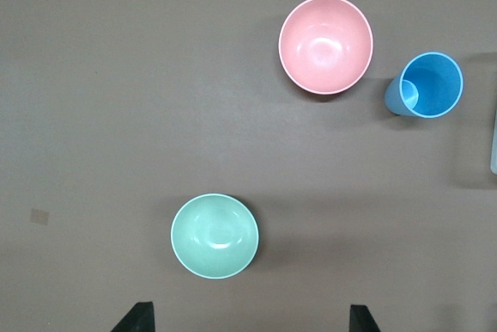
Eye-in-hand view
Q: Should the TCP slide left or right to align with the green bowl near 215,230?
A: Looks like left.
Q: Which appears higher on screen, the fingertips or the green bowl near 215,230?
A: In the picture, the green bowl near 215,230 appears higher than the fingertips.
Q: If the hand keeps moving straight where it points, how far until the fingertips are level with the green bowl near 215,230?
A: 15.5 in more.
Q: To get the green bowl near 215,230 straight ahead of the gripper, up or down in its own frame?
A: The gripper should go down.
